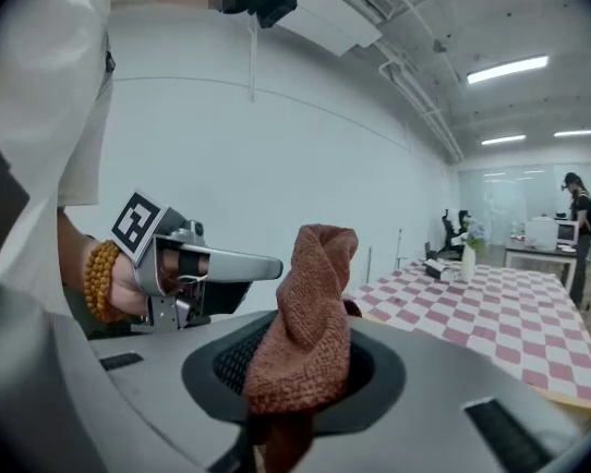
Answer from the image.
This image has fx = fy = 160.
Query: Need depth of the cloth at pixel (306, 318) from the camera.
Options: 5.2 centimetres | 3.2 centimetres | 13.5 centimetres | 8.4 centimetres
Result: 8.4 centimetres
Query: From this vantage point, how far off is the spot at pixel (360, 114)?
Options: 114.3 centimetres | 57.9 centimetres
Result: 114.3 centimetres
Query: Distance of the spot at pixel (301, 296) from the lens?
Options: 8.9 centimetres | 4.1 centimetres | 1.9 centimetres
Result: 8.9 centimetres
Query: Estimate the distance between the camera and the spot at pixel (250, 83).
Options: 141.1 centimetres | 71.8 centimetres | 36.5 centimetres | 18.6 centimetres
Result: 71.8 centimetres
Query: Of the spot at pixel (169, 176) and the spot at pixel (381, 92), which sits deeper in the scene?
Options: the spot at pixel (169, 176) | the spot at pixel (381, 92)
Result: the spot at pixel (381, 92)
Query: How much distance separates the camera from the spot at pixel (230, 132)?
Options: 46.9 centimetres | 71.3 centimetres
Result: 71.3 centimetres
